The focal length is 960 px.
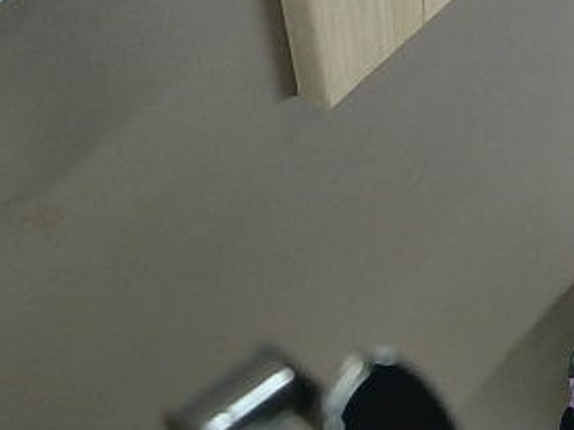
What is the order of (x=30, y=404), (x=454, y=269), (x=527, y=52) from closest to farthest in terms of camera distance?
(x=30, y=404)
(x=527, y=52)
(x=454, y=269)

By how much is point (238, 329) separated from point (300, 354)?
6.6cm

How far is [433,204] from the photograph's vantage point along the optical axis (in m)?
0.532

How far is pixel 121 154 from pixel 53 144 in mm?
31

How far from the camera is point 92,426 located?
38.0 centimetres

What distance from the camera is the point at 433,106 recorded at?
481mm

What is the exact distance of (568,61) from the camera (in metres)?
0.589

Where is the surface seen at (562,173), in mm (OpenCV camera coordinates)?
(190, -29, 669)

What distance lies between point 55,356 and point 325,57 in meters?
0.149

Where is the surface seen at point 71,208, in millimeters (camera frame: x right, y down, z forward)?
(-72, -2, 318)

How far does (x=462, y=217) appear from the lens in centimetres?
56.9

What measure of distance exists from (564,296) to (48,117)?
0.602 metres

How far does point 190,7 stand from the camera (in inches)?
12.51

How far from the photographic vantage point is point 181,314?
15.51 inches

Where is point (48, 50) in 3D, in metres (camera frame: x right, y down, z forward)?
(-0.070, -0.049, 0.281)

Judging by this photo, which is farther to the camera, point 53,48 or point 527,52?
point 527,52

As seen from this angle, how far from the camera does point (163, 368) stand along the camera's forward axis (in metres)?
0.400

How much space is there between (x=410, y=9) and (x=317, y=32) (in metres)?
0.059

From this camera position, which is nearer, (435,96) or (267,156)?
(267,156)

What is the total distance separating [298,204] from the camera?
1.396 ft

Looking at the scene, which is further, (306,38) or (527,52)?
(527,52)

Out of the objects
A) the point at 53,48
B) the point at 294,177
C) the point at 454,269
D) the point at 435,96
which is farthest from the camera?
the point at 454,269

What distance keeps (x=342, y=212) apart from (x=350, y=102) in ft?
0.201
